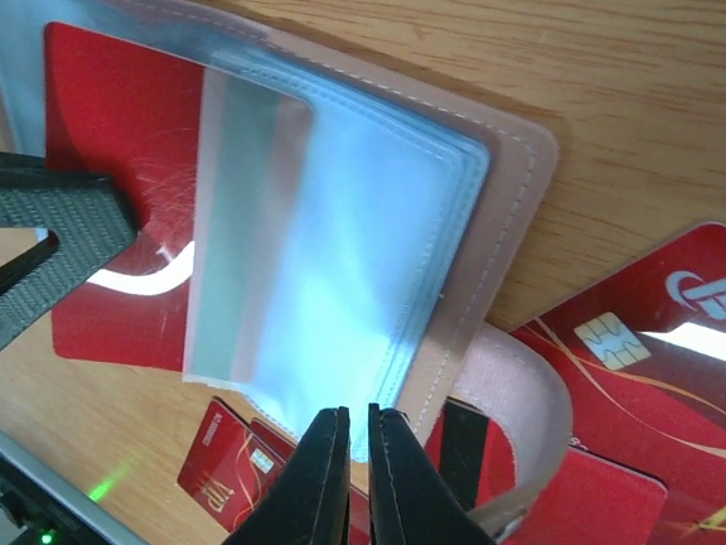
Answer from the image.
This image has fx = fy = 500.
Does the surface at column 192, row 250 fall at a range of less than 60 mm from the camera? no
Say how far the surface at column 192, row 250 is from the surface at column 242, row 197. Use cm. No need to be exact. 2
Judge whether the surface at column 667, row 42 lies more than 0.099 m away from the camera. no
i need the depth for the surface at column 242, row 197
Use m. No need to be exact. 0.11
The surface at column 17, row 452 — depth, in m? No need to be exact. 0.37
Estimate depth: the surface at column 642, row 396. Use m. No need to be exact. 0.09
